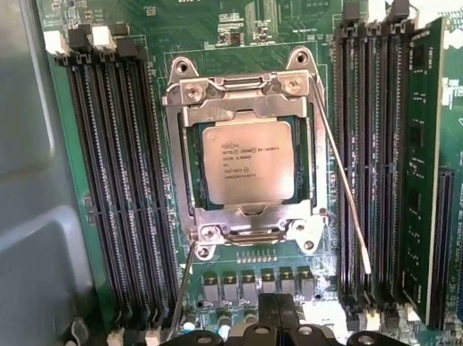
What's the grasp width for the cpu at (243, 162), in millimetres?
44 mm
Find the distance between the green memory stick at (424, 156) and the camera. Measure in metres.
0.152 m
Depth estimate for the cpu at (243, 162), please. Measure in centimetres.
17.0 cm
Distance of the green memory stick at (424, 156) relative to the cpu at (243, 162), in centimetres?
8.1 cm
